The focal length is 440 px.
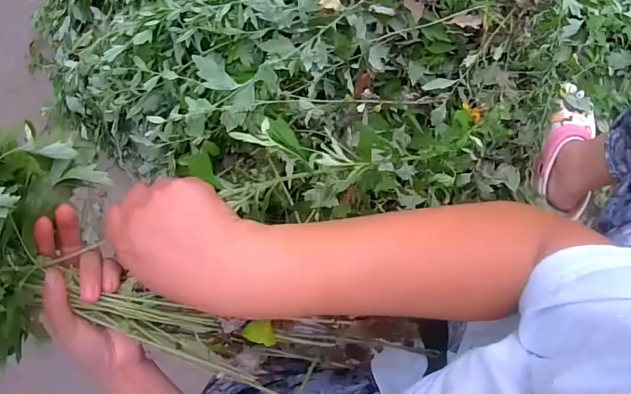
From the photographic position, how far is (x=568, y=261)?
224 millimetres

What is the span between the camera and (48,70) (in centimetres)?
91.0

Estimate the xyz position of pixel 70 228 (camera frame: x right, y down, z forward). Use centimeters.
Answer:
(-17.6, 2.5, 28.0)

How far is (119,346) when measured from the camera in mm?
301

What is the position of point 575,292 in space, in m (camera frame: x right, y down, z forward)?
(0.142, 0.057, 0.210)

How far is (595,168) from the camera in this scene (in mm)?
552

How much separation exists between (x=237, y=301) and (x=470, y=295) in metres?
0.135

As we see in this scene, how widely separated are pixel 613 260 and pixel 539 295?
49 millimetres

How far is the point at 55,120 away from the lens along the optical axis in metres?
0.879

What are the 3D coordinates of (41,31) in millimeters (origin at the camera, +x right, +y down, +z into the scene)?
(-694, -381, 878)

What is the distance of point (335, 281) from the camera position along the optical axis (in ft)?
0.793

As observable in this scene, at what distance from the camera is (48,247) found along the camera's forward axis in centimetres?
27.1

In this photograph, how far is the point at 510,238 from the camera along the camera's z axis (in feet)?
0.791

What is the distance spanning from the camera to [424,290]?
244 millimetres
